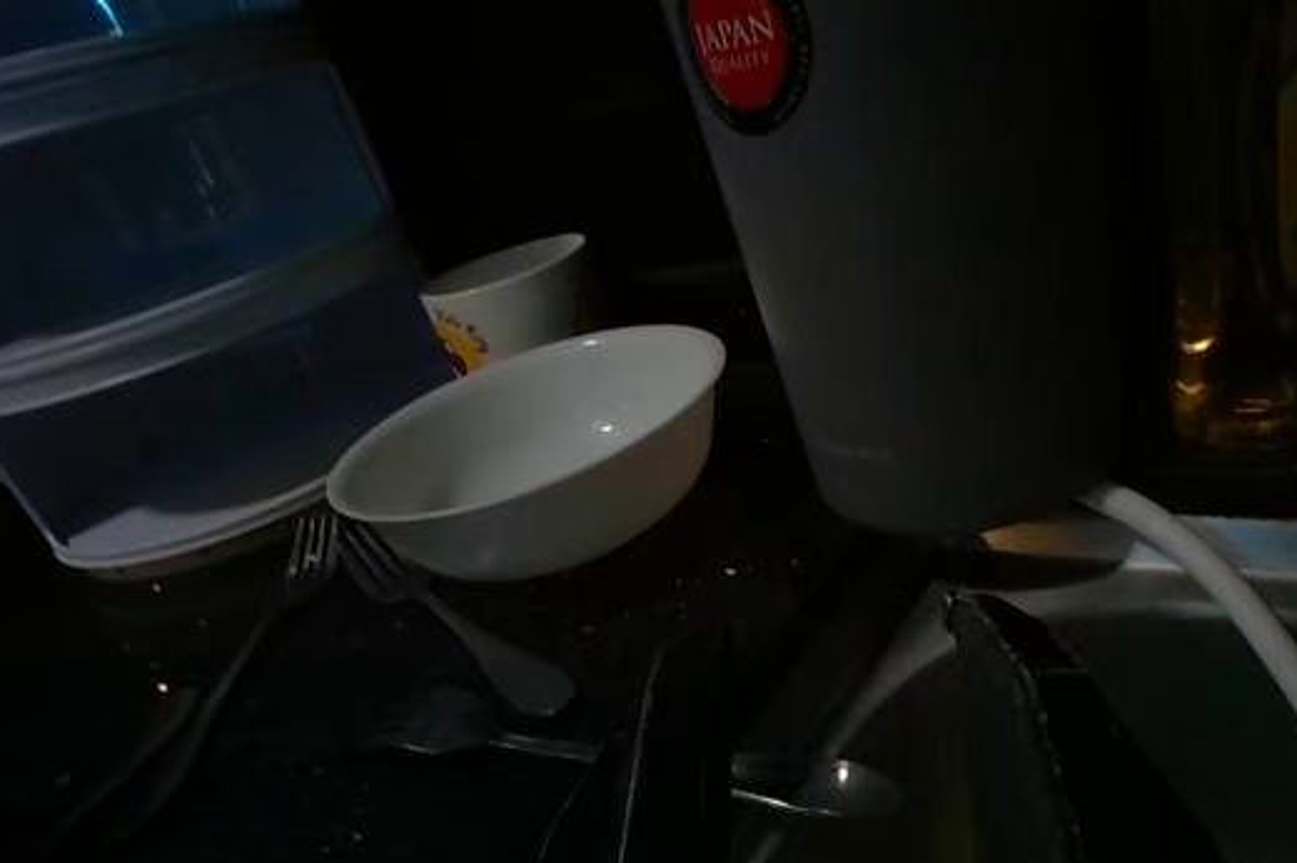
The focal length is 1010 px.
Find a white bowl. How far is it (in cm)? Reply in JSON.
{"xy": [627, 397], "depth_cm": 42.1}
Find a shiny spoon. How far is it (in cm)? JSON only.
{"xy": [455, 722], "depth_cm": 29.7}
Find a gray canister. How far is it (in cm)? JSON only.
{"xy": [894, 73], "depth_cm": 25.4}
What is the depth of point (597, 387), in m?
0.432
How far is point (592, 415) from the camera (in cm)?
43.0
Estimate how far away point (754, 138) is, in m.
0.278
